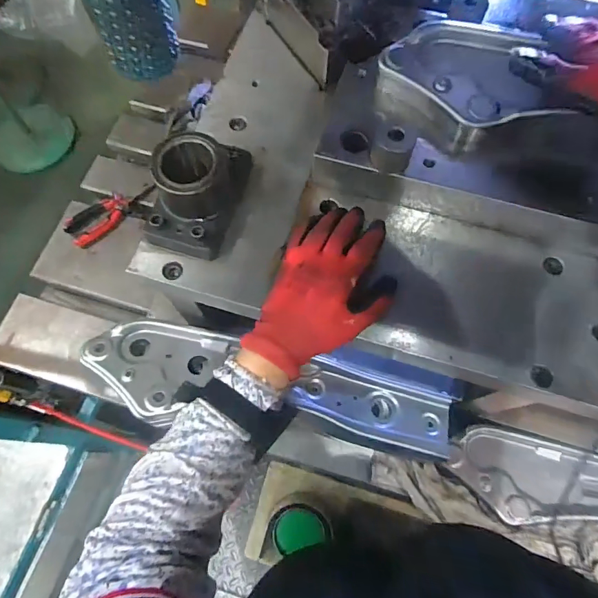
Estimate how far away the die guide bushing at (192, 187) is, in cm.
43.1
